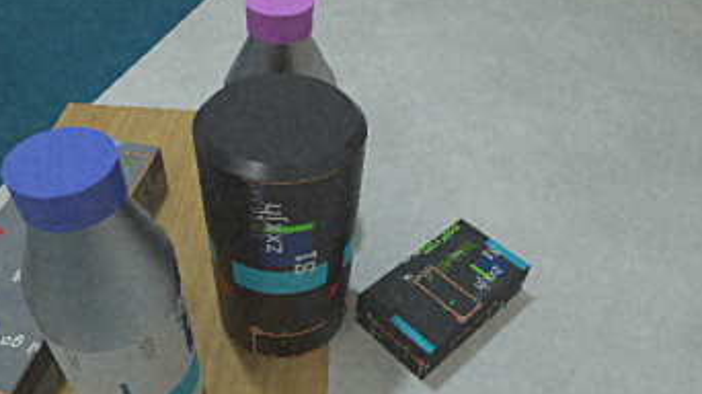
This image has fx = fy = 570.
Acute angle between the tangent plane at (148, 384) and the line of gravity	0 deg
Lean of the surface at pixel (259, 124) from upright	90 deg
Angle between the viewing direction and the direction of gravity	47 deg
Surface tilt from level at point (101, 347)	90 deg
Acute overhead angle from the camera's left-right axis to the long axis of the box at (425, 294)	44 deg
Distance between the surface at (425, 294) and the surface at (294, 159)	120 millimeters
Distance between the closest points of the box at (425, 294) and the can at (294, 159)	5 millimeters
